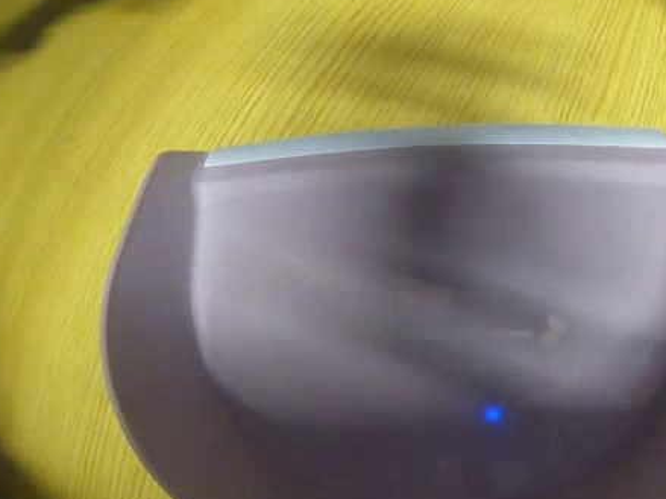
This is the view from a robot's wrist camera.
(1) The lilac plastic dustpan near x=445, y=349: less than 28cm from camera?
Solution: yes
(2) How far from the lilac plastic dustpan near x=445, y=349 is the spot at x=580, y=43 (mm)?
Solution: about 194mm
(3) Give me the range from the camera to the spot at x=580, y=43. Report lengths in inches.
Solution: about 8.2in
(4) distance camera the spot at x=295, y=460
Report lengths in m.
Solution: about 0.144m
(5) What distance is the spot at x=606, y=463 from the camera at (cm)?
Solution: about 11.7cm
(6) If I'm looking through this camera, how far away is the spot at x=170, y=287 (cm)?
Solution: about 16.6cm
